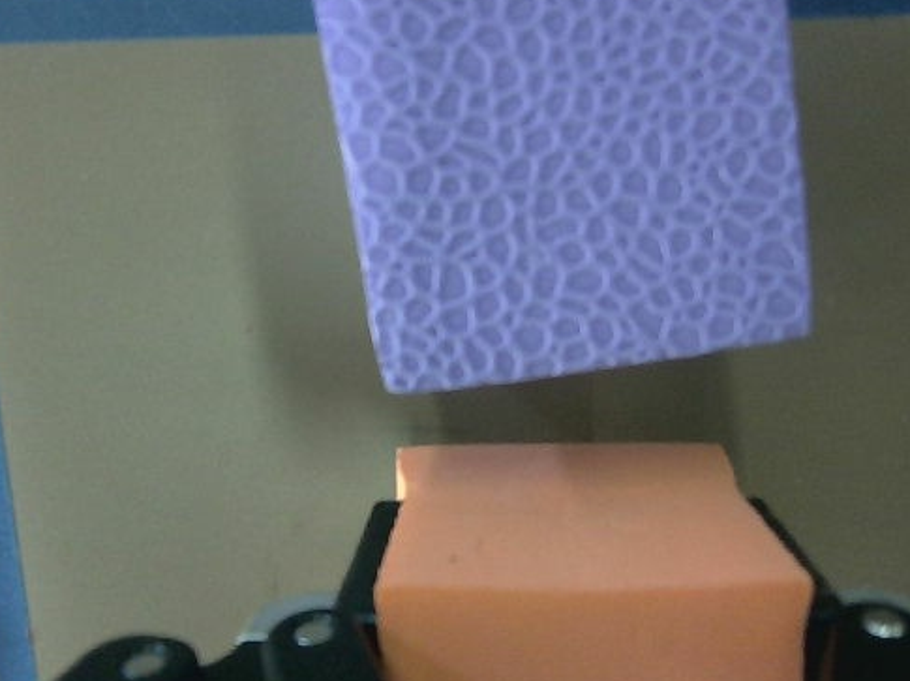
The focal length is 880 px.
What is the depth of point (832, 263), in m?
0.179
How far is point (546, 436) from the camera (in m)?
0.185
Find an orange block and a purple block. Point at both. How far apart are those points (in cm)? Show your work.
Orange block: pixel (591, 612), depth ~ 11.3 cm
Purple block: pixel (561, 79), depth ~ 11.0 cm
Gap across the image ~ 6.8 cm
Depth gap = 11.3 - 11.0 = 0.3 cm
Total distance = sqrt(gap across the image**2 + depth gap**2) = sqrt(6.8**2 + 0.3**2) = 6.8 cm
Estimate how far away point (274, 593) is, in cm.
19.2
